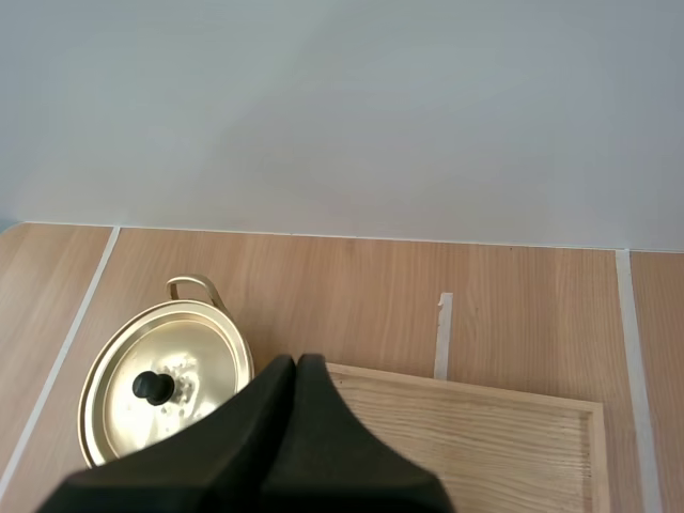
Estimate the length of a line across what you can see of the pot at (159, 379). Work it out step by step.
Real size ≈ 16.7 cm
Edges: (78, 410), (232, 322)
Size in pixels = sqrt((232 - 78)^2 + (410 - 322)^2) = 177 px
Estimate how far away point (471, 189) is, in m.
0.358
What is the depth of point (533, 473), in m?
0.333
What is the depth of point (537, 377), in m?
0.371
